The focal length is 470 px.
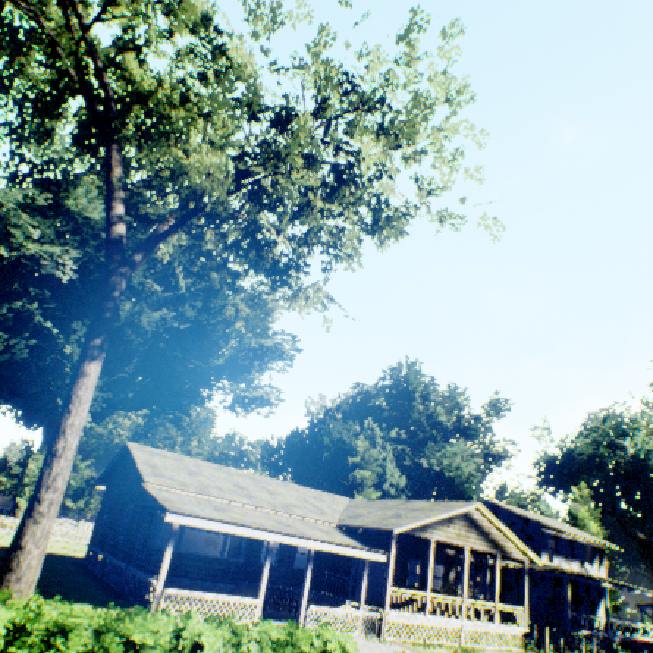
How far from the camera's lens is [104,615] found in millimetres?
5520

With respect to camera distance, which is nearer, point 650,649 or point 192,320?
point 650,649

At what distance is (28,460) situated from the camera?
39.9m

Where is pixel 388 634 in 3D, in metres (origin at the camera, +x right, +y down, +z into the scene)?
(2.81, 14.21, 20.44)

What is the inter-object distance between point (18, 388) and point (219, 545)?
76.4 ft

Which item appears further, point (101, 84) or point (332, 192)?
point (101, 84)

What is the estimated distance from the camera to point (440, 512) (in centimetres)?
2237

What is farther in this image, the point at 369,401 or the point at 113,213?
the point at 369,401

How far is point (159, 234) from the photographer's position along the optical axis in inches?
483

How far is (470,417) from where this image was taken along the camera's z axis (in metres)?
68.7

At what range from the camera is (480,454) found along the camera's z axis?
2269 inches

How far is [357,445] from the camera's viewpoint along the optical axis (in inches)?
2031

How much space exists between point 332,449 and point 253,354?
51.7 feet

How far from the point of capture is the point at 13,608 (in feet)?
17.7

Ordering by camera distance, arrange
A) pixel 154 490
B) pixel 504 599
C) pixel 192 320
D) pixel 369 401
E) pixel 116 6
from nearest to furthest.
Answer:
pixel 116 6 < pixel 154 490 < pixel 504 599 < pixel 192 320 < pixel 369 401

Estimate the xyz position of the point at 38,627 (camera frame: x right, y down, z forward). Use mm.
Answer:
(-3445, 3609, 5179)

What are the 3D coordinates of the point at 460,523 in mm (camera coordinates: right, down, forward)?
(6823, 10191, 23530)

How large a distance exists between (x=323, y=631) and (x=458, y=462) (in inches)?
1901

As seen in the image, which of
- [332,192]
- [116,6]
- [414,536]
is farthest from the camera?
[414,536]

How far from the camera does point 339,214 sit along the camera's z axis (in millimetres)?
13982

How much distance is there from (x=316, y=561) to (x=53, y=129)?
22.1 metres

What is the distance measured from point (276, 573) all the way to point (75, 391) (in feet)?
55.3

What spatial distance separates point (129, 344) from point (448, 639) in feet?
122
